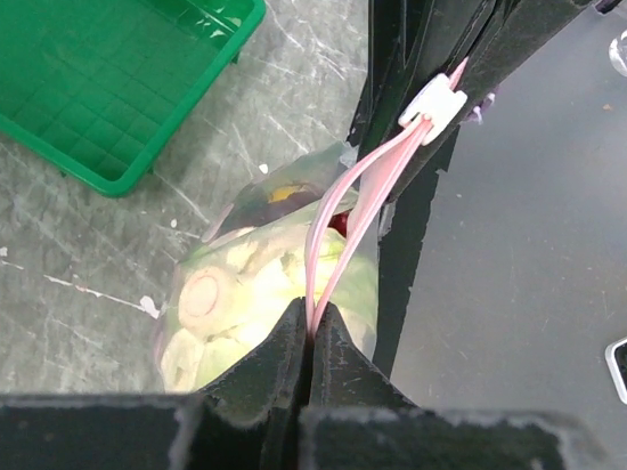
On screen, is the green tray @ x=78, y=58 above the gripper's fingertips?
Yes.
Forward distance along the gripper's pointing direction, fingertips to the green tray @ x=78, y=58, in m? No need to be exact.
The forward distance from the fingertips along the approach axis to the green tray @ x=78, y=58 is 0.36 m.
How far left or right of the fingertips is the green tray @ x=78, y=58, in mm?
The off-center distance of the green tray @ x=78, y=58 from the gripper centerline is 246 mm to the left.
